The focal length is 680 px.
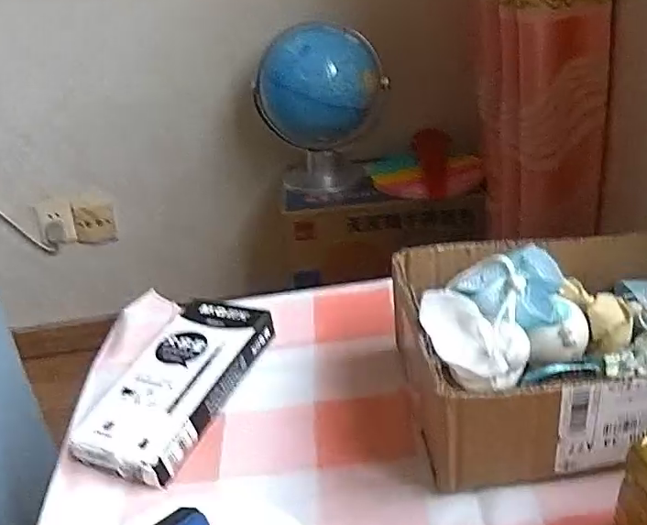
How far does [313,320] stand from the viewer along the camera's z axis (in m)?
0.48

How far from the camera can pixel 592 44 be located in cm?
81.1

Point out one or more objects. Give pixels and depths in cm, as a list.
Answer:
- globe (319,82): 102.7 cm

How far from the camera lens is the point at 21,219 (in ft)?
4.30

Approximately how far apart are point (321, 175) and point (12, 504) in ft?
2.35

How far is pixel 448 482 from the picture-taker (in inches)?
12.49

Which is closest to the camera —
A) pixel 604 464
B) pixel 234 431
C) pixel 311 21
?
pixel 604 464

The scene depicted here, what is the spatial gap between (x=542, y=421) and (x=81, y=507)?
0.25 m

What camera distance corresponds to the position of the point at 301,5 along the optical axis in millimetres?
1163

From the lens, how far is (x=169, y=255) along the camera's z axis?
1367 mm

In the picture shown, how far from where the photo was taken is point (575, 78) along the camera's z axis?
32.57 inches

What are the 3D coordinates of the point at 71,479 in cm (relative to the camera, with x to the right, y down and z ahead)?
(-15.1, 12.1, 36.8)

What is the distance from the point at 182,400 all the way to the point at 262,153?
937mm

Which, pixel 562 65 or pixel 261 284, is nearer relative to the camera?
pixel 562 65

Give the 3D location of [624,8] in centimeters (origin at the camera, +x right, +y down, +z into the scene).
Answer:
(36.9, -33.9, 77.6)

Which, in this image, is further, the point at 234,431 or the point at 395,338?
the point at 395,338

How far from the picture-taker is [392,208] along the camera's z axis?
3.529 ft

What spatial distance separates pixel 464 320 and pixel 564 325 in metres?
0.07
